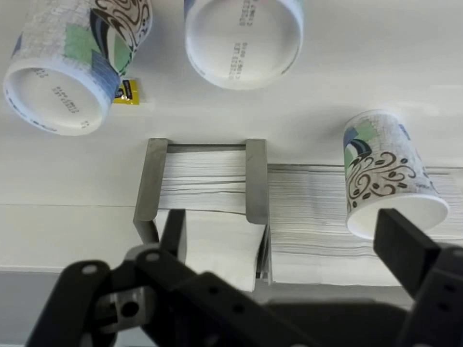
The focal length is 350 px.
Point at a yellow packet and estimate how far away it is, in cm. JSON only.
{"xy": [127, 94], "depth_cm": 35.5}
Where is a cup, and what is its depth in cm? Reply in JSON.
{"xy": [82, 36], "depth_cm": 21.6}
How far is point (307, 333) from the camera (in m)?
0.082
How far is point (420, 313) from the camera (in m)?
0.081
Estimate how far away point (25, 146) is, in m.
0.439
